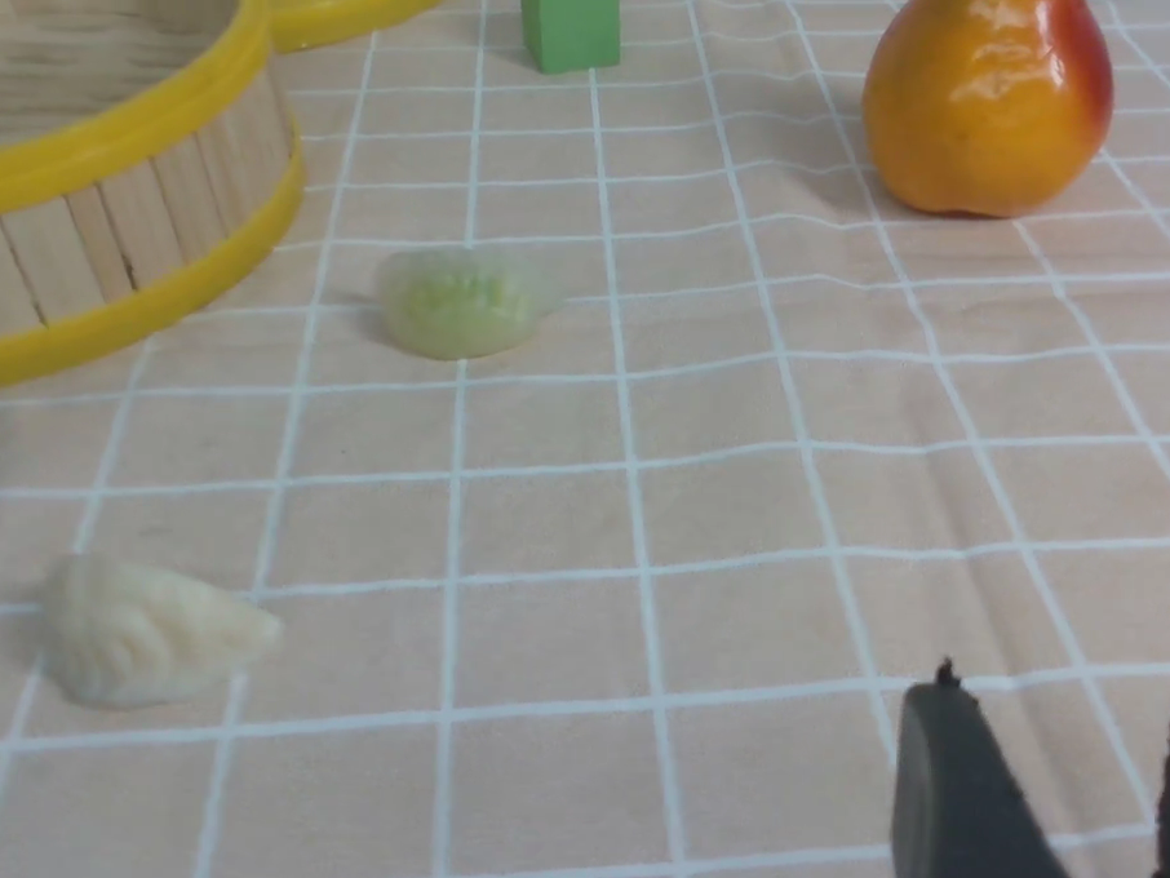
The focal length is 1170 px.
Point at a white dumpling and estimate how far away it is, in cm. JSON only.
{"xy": [140, 629], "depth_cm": 26.5}
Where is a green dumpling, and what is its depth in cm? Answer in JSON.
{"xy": [461, 302], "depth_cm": 35.4}
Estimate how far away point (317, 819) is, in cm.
25.0
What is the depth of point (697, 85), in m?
0.489
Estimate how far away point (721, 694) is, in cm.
26.9
